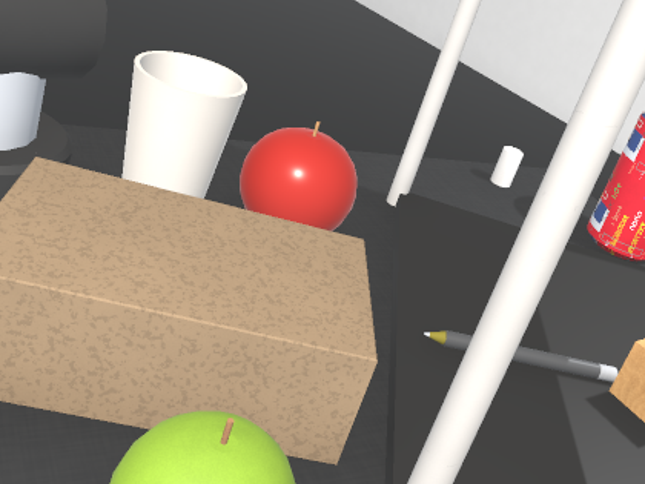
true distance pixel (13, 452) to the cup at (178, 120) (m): 0.204
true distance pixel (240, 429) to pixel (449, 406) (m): 0.078
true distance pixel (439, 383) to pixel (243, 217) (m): 0.144
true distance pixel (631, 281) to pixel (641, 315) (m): 0.055
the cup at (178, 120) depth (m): 0.478
